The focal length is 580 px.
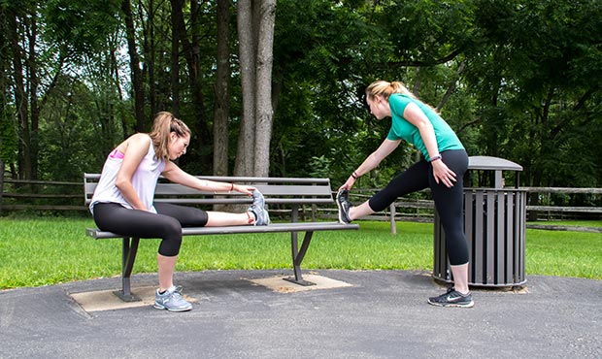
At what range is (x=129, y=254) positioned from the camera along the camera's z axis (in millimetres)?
4473

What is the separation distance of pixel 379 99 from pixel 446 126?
562 millimetres

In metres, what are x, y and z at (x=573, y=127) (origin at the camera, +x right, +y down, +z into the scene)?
(11.58, -2.21, 24.52)

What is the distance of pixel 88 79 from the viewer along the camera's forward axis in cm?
1583

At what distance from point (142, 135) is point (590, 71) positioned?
1091 centimetres

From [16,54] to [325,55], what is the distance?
27.5 ft

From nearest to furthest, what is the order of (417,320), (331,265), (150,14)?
(417,320)
(331,265)
(150,14)

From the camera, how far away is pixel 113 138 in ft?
77.9

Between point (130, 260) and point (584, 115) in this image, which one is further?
point (584, 115)

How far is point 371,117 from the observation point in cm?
1517

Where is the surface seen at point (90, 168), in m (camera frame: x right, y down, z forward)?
(-7.83, -0.42, 21.47)

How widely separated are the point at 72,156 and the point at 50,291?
699 inches

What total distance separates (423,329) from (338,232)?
8785 millimetres

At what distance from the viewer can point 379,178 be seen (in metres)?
26.0

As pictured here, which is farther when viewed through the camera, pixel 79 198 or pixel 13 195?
pixel 79 198

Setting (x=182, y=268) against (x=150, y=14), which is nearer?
(x=182, y=268)

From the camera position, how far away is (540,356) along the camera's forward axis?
321cm

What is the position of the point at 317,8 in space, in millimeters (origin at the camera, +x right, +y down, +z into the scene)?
(351, -3752, 12625)

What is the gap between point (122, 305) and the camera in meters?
4.29

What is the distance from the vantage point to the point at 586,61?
12117mm

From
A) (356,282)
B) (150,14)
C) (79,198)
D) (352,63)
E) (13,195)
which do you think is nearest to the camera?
(356,282)

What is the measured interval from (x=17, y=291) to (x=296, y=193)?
2544 millimetres

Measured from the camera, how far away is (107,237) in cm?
405
